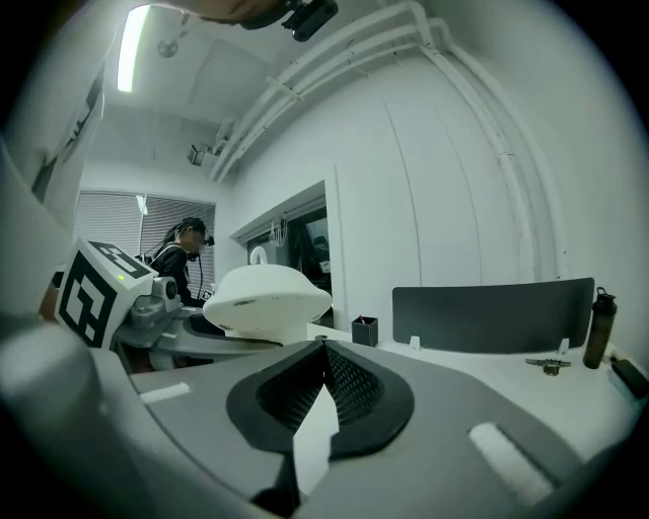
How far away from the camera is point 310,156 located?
119.1 cm

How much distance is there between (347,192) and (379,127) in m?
0.513

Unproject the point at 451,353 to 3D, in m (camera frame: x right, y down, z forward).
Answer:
(0.457, 0.335, 0.401)

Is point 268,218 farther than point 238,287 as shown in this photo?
Yes

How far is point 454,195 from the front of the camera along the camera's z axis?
58.1 cm

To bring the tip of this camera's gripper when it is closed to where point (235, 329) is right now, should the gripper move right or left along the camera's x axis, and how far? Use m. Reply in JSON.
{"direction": "left", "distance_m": 0.057}

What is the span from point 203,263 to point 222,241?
0.467 m

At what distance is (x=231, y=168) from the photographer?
238.9cm

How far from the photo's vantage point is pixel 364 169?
88.6cm

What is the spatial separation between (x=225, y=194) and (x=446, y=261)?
3.111m

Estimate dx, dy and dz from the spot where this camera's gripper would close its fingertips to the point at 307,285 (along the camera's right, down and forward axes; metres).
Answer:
(-0.006, -0.032, 0.015)

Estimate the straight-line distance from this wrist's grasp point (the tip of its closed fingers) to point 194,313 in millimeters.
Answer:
129

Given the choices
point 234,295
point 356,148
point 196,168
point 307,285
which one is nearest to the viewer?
point 234,295

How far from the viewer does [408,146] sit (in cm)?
70.5

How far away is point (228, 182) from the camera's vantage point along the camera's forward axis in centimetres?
236.1

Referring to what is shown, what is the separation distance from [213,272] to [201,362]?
8.637ft

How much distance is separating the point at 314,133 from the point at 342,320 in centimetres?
158.9

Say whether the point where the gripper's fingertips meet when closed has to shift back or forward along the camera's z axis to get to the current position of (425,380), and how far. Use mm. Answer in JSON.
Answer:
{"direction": "back", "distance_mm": 60}

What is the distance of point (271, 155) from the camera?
162.4 centimetres

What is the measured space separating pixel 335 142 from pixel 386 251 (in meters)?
0.941

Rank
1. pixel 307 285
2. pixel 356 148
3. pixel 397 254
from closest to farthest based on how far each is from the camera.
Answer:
pixel 307 285
pixel 397 254
pixel 356 148

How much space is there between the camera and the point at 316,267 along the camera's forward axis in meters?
1.631

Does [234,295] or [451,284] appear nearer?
[234,295]

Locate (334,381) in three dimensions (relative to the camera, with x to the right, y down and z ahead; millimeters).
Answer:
(7, 81, 85)

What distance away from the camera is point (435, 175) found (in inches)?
24.86

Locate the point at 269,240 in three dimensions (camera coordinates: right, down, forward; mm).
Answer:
(-742, -257, 2003)

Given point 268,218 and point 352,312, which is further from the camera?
point 268,218
